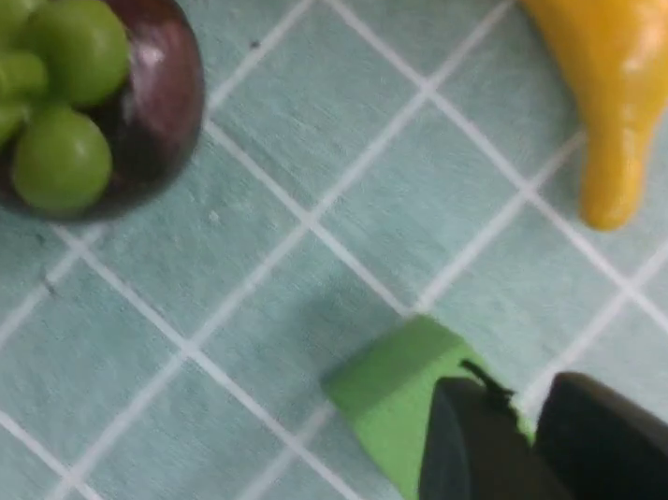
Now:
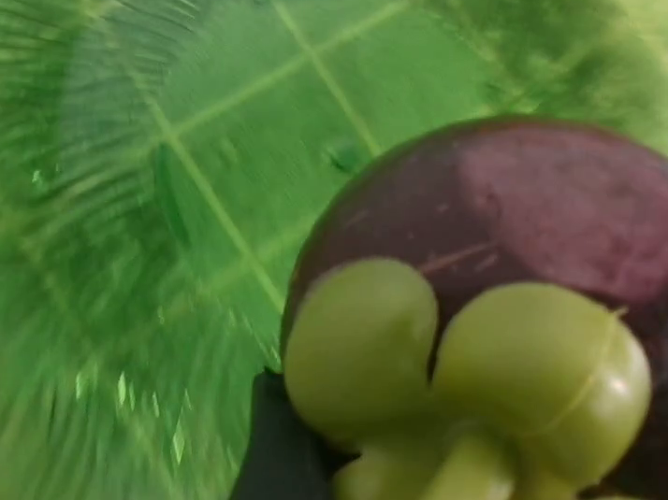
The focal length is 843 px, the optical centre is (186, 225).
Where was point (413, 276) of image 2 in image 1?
moved
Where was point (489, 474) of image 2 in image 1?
moved
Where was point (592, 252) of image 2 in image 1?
moved
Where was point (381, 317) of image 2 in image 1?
moved
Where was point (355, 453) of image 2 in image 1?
on the gripper
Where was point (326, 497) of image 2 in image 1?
on the gripper
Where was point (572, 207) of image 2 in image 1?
moved
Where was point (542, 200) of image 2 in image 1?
moved
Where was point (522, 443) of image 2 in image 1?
on the gripper
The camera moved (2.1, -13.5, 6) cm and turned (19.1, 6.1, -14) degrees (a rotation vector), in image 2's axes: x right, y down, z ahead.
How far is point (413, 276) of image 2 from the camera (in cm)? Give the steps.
Match in image 1: it moved, so can't triangulate
Estimated depth: about 9.6 cm
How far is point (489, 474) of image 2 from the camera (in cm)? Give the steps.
Match in image 1: it moved, so can't triangulate
Estimated depth: about 8.2 cm
